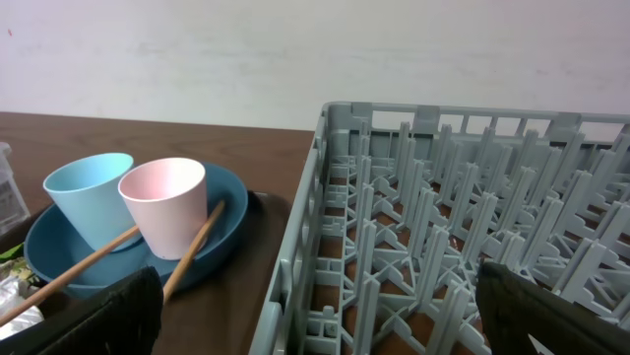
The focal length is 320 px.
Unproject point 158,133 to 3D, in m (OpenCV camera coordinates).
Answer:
(-0.294, -0.082, 0.612)

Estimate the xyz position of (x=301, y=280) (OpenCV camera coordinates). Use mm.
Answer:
(-8, 76, 234)

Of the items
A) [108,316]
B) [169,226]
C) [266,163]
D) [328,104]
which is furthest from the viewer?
[266,163]

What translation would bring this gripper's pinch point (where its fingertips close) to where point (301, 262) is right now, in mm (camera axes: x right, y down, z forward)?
(-7, 29, 140)

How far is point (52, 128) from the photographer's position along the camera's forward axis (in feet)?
2.06

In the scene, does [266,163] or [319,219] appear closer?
[319,219]

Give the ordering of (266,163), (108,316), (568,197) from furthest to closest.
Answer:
(266,163)
(568,197)
(108,316)

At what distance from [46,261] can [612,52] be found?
2.563ft

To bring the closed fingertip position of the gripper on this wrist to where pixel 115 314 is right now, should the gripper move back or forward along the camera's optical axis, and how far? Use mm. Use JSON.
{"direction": "back", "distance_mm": 20}

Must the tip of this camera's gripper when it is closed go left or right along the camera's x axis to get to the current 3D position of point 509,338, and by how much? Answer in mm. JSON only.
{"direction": "right", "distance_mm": 48}

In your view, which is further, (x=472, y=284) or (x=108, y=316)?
(x=472, y=284)

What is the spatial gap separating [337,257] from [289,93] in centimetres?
36.5

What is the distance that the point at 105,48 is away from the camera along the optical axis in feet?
1.98

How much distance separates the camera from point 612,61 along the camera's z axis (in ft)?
1.64

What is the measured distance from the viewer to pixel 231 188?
371mm

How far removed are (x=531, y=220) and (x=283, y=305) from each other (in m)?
0.31

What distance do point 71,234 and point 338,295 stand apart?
0.28m

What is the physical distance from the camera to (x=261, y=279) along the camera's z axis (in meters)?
0.31

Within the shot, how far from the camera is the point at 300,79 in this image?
581mm

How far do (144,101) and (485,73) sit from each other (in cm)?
64.5

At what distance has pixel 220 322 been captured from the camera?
0.27m

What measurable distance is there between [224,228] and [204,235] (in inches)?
1.82

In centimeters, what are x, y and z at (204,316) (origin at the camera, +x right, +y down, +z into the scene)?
(-9.3, 12.1, 27.5)

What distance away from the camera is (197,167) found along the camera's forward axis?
318mm

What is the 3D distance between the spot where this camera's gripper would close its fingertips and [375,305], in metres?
0.13

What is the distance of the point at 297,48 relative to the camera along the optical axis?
55.5 cm

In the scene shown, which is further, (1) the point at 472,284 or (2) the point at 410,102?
(2) the point at 410,102
